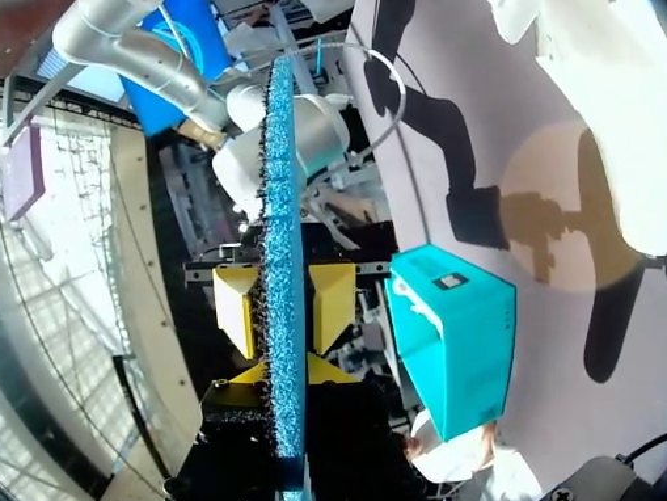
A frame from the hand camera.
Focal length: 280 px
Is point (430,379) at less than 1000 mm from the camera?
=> Yep.
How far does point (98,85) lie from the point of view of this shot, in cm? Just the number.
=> 191.4
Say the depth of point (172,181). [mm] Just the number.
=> 5344
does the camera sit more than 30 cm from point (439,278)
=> Yep.
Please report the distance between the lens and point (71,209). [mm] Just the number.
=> 3300
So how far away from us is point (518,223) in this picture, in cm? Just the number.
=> 32.1
